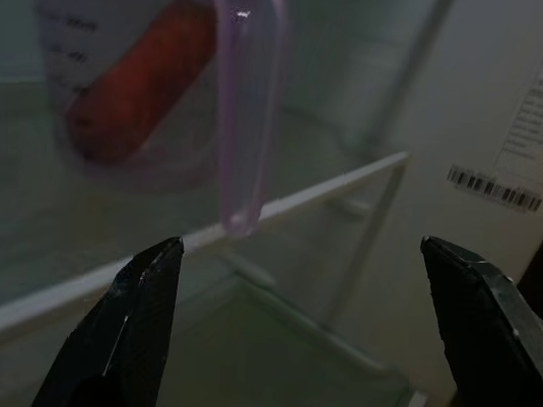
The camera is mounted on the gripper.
Estimate how far from the lens pixel (524, 4) is.
Options: 28.4 cm | 20.2 cm
-> 28.4 cm
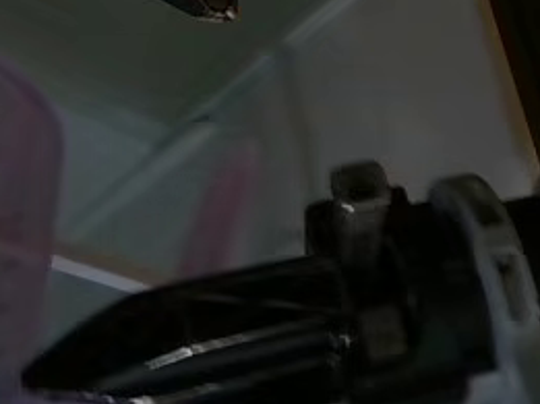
Estimate how far from the lens pixel (485, 349) is.
Options: 36.6 cm | 21.2 cm
-> 21.2 cm
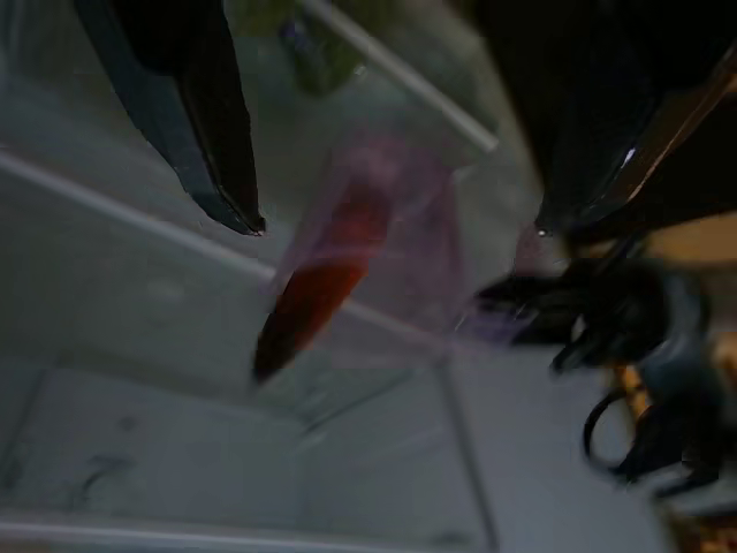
Estimate how far from the lens pixel (517, 282) is.
Options: 26.5 cm | 18.0 cm
-> 26.5 cm
